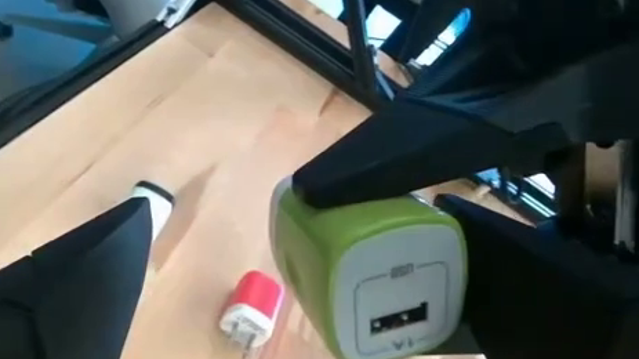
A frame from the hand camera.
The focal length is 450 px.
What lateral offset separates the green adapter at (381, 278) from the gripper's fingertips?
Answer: 0.012 m right
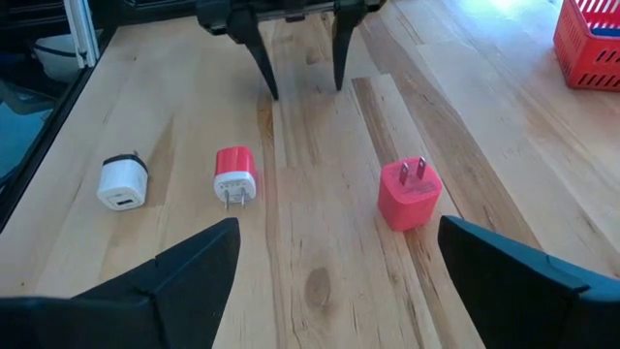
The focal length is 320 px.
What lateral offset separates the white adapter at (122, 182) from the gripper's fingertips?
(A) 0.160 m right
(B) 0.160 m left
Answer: (B)
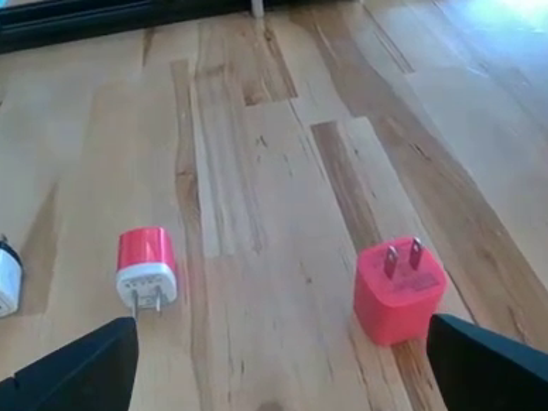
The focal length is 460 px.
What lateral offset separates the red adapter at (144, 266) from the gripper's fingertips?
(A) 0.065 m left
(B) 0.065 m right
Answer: (A)
